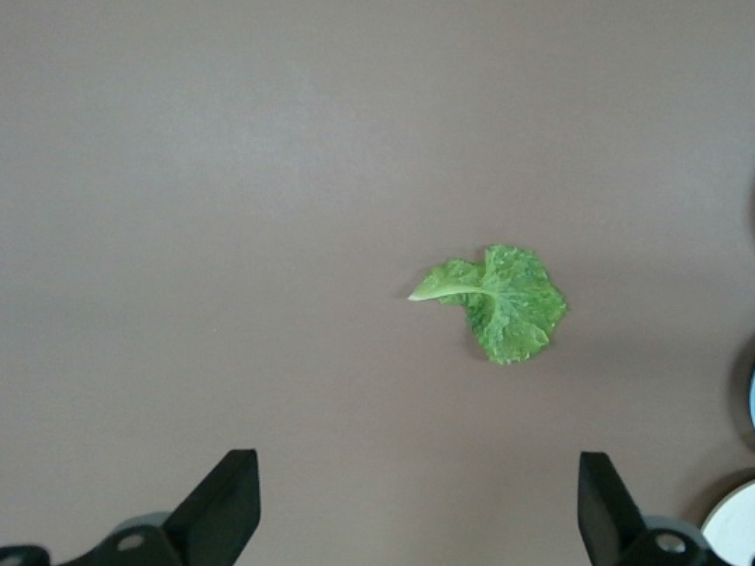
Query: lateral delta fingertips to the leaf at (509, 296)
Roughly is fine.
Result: Right: 7 centimeters.
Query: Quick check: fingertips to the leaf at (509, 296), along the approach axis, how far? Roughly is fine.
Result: Around 44 centimeters.
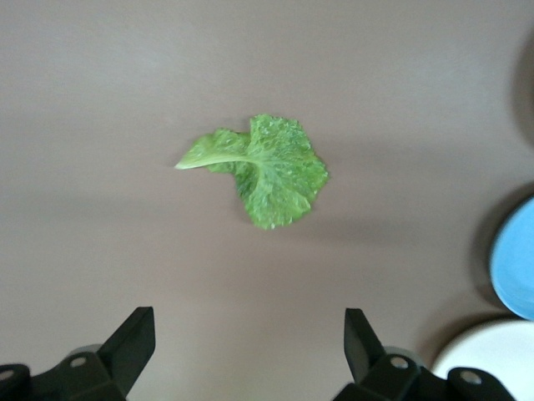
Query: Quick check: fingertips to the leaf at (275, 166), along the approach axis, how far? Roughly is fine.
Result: Around 22 centimeters.
